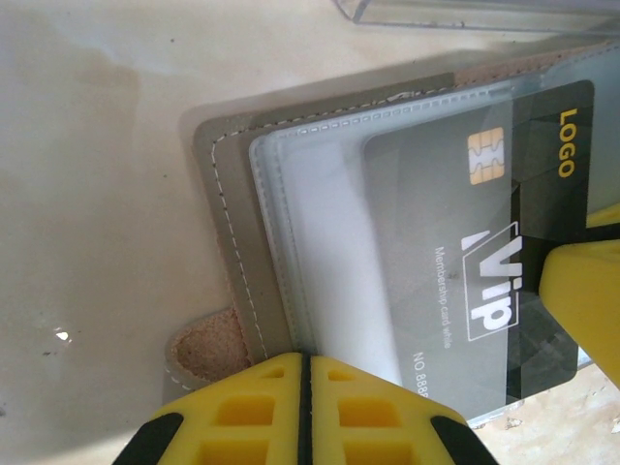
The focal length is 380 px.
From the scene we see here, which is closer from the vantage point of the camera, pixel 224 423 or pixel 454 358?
pixel 224 423

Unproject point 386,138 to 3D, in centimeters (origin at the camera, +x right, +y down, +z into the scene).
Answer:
(1.7, -2.0, 8.0)

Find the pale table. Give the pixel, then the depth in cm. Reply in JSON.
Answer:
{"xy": [87, 194], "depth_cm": 7.1}

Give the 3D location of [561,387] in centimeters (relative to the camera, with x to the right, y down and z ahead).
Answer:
(9.1, 5.3, 13.3)

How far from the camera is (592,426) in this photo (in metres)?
0.147

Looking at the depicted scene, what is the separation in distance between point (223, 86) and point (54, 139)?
0.032 m

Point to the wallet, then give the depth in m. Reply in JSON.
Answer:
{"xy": [232, 222], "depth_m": 0.080}

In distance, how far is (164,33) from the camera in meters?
0.068

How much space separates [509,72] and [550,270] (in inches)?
1.99

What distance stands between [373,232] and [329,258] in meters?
0.011

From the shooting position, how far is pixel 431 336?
0.097 m

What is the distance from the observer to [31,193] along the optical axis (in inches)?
2.70

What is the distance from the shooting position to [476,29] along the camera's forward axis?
85mm

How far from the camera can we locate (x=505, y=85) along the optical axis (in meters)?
0.085

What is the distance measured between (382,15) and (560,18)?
1.84 inches

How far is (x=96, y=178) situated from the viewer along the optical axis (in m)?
0.071

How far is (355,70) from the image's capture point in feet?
0.261

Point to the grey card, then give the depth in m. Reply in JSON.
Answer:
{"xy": [456, 281], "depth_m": 0.095}

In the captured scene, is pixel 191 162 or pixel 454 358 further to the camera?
pixel 454 358
